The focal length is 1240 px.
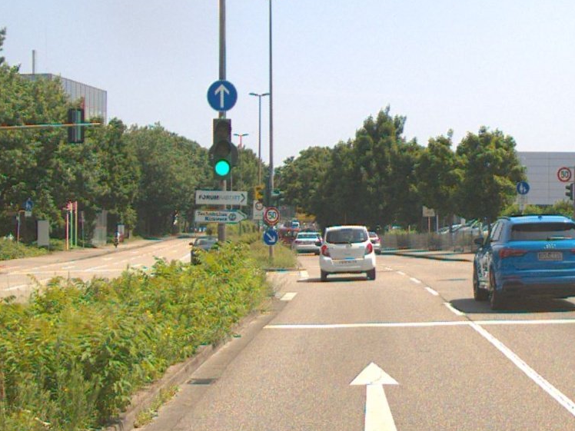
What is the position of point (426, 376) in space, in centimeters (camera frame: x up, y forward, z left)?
(-154, 1244, -140)

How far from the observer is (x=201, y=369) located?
44.5 feet

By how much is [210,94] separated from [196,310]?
36.5ft

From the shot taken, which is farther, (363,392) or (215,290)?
(215,290)

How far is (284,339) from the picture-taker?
1681 centimetres

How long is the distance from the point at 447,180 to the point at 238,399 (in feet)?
226

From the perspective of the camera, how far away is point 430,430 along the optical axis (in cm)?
920

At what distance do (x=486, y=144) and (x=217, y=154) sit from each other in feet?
146

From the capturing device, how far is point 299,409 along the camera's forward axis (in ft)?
33.8

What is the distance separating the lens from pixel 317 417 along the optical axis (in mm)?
10002

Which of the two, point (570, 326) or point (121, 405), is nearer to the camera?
point (121, 405)

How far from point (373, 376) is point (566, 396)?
7.50 ft

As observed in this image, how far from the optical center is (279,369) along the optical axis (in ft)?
43.7

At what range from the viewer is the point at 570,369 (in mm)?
12925

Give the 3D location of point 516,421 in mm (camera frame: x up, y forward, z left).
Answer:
(-1520, 9498, -1771)

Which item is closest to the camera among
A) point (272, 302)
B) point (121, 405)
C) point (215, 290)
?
point (121, 405)

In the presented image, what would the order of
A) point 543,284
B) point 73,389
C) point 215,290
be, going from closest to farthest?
point 73,389 < point 215,290 < point 543,284

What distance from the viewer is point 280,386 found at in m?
11.9

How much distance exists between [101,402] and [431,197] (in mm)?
71116

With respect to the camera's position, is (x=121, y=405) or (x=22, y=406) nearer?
(x=22, y=406)

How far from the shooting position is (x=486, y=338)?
16.3 meters

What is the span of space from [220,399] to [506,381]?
9.37 ft

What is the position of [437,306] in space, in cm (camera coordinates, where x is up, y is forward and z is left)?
(-159, 2269, -277)
